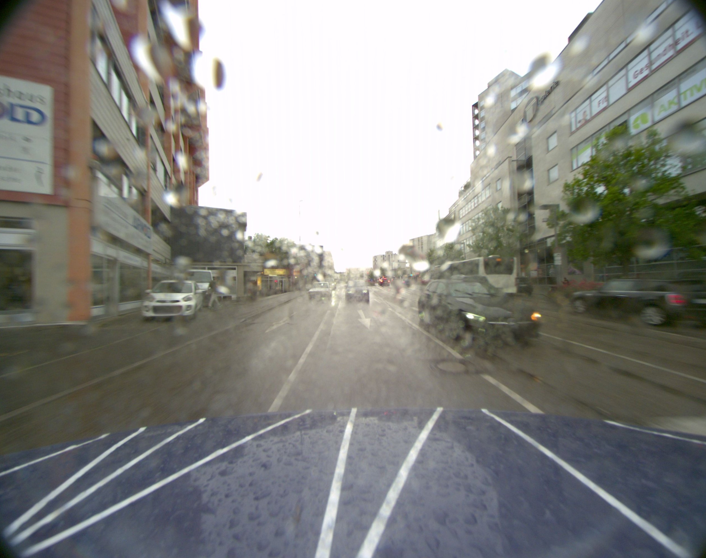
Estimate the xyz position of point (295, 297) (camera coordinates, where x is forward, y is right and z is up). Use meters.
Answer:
(22.65, -5.06, -1.66)

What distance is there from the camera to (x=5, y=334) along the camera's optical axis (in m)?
6.58

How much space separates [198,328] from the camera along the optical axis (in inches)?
347

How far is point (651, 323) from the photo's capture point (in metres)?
7.95

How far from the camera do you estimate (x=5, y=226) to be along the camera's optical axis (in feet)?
22.1

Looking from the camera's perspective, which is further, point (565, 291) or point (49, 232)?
point (565, 291)

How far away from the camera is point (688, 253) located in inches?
540

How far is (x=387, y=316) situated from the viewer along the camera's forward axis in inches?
407

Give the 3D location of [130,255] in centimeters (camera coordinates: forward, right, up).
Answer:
(1133, -983, 101)

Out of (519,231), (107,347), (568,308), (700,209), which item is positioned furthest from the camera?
(519,231)

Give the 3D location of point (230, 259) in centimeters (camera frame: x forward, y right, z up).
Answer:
(2226, -1062, 166)

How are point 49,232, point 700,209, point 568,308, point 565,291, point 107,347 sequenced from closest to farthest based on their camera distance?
point 107,347, point 49,232, point 568,308, point 565,291, point 700,209

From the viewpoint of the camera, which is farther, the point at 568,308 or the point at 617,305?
the point at 568,308

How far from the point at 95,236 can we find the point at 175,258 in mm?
13331

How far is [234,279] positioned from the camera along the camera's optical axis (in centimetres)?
2572

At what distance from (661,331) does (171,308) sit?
15.3 metres

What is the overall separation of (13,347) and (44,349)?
61 cm

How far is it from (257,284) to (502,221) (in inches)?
1343

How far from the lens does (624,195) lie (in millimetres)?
16028

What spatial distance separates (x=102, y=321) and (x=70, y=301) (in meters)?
1.65

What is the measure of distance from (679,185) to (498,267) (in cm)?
1008

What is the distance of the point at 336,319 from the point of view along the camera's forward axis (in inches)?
409

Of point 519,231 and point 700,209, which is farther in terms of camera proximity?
point 519,231
